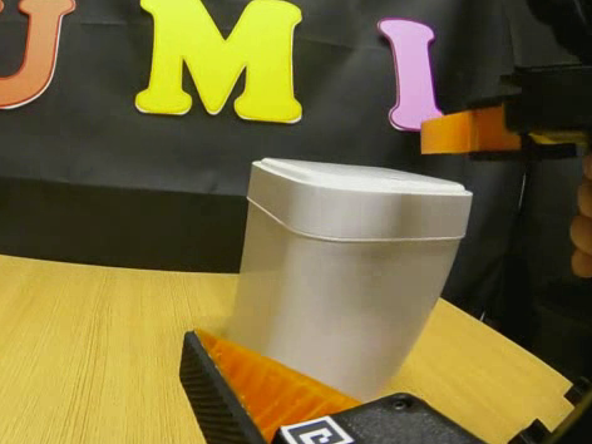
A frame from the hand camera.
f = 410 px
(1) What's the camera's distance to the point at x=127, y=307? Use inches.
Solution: 20.9 in, roughly.
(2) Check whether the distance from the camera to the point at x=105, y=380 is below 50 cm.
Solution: Yes.
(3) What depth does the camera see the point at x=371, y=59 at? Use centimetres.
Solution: 84.8 cm, roughly.
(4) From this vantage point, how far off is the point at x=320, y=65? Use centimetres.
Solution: The depth is 81.5 cm.
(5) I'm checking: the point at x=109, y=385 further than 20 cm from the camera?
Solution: Yes.
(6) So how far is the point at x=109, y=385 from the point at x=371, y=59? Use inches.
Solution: My estimate is 33.7 in.
